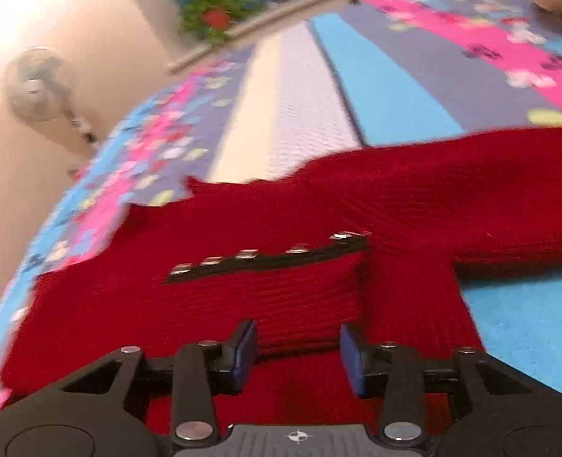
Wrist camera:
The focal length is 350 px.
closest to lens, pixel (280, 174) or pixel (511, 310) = pixel (511, 310)
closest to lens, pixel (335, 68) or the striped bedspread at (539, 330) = striped bedspread at (539, 330)
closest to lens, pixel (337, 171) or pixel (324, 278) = pixel (324, 278)
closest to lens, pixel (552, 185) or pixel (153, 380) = pixel (153, 380)
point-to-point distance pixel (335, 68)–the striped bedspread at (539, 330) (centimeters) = 56.3
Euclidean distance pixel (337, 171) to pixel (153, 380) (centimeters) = 22.4
